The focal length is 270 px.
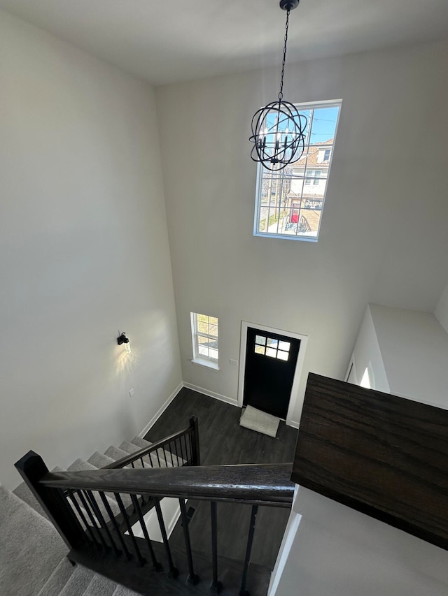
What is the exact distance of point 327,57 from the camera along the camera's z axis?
8.78ft

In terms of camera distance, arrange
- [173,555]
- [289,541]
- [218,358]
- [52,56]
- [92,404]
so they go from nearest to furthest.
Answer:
[289,541] → [173,555] → [52,56] → [92,404] → [218,358]

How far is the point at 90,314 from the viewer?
10.5 ft

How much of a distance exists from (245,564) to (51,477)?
1.02 meters

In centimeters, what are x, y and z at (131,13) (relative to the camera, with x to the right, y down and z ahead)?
(-69, -215, 202)

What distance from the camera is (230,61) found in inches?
110

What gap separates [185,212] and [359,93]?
2504 millimetres

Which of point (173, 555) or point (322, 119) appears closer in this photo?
point (173, 555)

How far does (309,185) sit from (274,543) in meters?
4.52

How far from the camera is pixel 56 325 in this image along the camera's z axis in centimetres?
280

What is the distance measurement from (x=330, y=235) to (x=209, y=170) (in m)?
1.82

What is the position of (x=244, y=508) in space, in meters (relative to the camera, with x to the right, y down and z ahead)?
(0.28, 2.89, 3.68)

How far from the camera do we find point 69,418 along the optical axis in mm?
3123

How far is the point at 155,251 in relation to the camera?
4152 millimetres

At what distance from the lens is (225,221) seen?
3861 mm

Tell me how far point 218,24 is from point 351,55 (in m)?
1.35

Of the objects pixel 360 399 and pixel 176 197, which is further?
pixel 176 197

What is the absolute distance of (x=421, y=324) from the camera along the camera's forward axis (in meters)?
3.00

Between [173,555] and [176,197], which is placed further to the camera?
[176,197]

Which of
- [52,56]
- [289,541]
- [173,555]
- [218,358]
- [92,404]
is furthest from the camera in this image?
[218,358]

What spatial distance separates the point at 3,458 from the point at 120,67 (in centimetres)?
415

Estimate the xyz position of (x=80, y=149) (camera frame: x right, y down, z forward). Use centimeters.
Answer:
(-147, -152, 274)

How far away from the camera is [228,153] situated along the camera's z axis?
11.4ft
